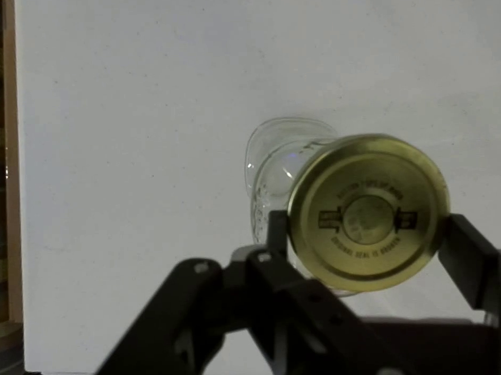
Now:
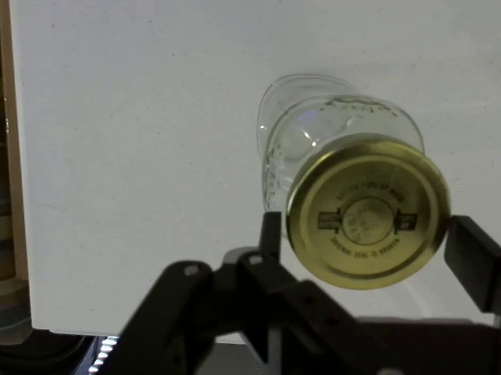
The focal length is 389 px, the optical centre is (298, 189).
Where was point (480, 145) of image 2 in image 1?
[451, 177]
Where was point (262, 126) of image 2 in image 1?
[249, 164]
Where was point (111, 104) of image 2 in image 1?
[108, 150]
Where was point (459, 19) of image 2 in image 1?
[424, 67]
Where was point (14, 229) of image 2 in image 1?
[9, 271]
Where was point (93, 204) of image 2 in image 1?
[89, 244]
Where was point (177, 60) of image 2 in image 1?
[170, 108]
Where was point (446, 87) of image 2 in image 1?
[416, 125]
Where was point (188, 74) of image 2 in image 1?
[180, 121]
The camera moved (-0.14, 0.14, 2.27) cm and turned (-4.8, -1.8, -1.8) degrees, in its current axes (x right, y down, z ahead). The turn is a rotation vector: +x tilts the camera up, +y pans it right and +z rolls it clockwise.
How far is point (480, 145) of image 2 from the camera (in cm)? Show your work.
Match in image 1: (451, 177)
Lens distortion: small
Corrected for the turn = (451, 177) rotated by (4.8, 1.8, 1.8) degrees = (467, 149)
Disparity in x = 467 - 480 = -13 px
Pixels from centre = 467 - 298 = 169 px
Depth = (focal length * move right - pixels from centre * move ahead) / disparity = (389 * (-0.14) - 169 * 2.27) / (-13) = (-54.46 - 383.63) / (-13) = -438.09 / (-13) = 33.7 cm
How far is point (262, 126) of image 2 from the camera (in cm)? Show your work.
Match in image 1: (249, 164)
Lens distortion: small
Corrected for the turn = (249, 164) rotated by (4.8, 1.8, 1.8) degrees = (262, 130)
Disparity in y = 130 - 126 = 4 px, too small to triangulate
Estimated depth ≈ 31.2 cm
